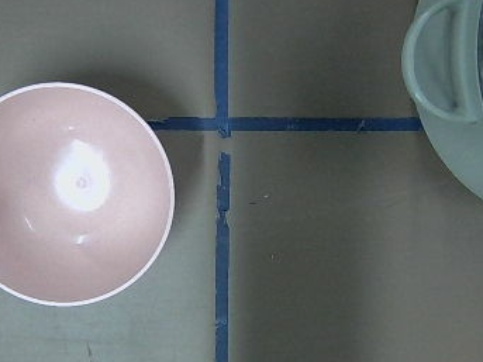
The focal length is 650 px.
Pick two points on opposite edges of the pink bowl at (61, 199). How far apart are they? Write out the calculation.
Physical size ≈ 14.7 cm
Edges: (60, 83), (60, 304)
Apparent size = 304 − 83 = 221 px
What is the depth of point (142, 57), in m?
0.479
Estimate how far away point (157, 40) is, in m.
0.477
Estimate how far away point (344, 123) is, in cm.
48.8
